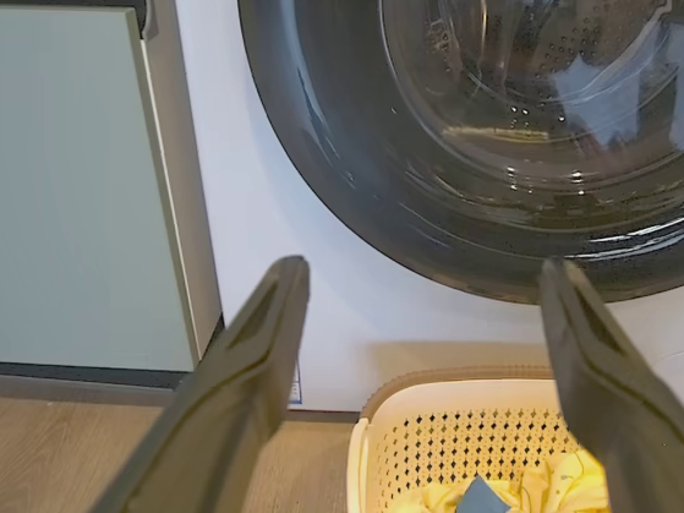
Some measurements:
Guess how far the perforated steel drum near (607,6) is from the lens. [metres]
0.411

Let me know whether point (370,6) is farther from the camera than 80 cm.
no

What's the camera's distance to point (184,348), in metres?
0.659

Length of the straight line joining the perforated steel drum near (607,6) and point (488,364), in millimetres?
366

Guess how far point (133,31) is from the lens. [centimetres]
45.8

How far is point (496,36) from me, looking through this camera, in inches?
17.3

